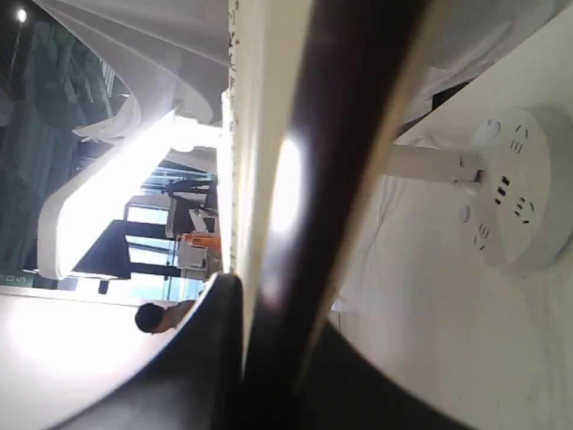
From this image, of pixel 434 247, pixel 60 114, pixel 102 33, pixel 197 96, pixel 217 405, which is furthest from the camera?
pixel 60 114

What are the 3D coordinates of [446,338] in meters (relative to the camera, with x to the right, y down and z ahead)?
(0.175, 0.135, 0.621)

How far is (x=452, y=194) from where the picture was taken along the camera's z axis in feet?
2.086

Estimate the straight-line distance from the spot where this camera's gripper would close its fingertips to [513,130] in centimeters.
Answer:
42.2

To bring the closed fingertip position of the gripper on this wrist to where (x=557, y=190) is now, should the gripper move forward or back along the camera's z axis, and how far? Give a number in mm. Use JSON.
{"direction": "forward", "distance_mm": 309}

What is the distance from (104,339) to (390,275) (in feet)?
12.334

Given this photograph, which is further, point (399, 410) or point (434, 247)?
point (434, 247)

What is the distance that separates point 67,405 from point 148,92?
2.521 metres

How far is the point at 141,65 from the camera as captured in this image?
2258 mm

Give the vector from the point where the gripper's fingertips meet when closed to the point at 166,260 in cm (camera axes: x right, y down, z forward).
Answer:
(-104.7, 37.4, 464.6)

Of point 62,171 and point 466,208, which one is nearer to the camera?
point 466,208

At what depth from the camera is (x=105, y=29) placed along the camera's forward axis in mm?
2043

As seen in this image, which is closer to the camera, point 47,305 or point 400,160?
point 400,160

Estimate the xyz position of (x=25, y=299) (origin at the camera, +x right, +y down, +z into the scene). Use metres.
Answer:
(-2.031, 0.658, 4.203)

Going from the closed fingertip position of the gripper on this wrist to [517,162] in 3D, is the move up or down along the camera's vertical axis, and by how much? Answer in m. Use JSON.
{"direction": "up", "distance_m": 0.068}

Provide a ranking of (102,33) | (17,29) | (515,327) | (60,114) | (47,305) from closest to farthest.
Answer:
(515,327) → (102,33) → (47,305) → (17,29) → (60,114)

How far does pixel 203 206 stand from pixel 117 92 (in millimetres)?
2990

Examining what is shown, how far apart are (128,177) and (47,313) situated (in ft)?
14.025

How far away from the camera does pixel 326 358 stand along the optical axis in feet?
0.272

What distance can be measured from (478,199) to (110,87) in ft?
19.291

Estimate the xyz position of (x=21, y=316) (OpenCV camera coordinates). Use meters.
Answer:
(-2.029, 0.773, 4.129)

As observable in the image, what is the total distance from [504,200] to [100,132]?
2.772 metres

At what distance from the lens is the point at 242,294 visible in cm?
10.6

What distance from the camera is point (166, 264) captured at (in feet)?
15.538

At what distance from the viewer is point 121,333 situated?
163.76 inches

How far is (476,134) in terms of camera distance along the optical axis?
534 millimetres

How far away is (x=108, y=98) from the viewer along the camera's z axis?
233.75 inches
